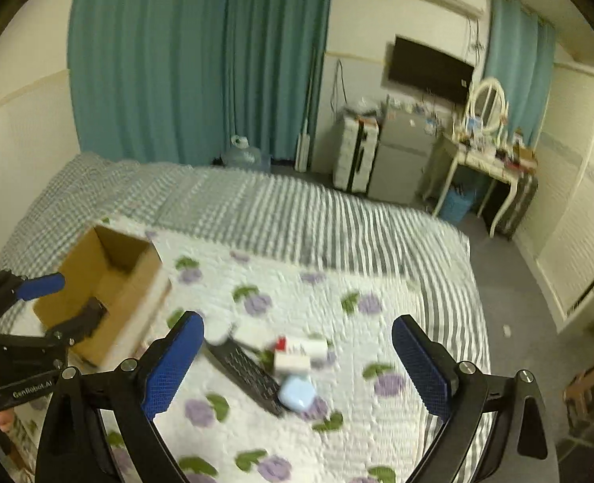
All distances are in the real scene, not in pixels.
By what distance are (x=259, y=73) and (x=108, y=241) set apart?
6.968 feet

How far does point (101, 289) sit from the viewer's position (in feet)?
1.216

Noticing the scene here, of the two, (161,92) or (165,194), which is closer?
(165,194)

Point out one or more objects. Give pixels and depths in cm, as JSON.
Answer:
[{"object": "red cap", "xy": [281, 344], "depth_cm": 34.1}, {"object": "light blue case", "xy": [297, 394], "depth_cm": 29.2}, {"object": "small fridge", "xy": [398, 162], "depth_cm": 172.9}, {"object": "black remote", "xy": [248, 372], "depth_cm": 31.6}]

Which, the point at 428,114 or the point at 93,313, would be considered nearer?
the point at 93,313

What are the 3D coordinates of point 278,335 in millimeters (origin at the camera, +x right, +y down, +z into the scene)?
(-30, 153, 376)

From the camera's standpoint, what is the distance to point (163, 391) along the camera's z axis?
66 mm

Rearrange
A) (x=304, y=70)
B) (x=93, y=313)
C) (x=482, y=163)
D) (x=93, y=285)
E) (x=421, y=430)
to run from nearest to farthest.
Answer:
(x=421, y=430) → (x=93, y=313) → (x=93, y=285) → (x=482, y=163) → (x=304, y=70)

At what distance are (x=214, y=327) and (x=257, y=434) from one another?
186mm

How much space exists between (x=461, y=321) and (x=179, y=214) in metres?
0.622

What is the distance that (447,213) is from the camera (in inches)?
69.82

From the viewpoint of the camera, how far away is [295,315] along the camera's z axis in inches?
15.77

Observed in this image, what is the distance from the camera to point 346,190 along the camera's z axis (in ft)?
6.426

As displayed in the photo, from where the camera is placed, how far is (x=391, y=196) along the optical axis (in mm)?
1921

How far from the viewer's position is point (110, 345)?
0.776ft

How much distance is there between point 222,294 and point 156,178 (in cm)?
45.0

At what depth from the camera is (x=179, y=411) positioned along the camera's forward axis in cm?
25.5

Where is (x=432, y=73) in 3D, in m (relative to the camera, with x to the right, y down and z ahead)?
(1.108, -1.386, 1.426)
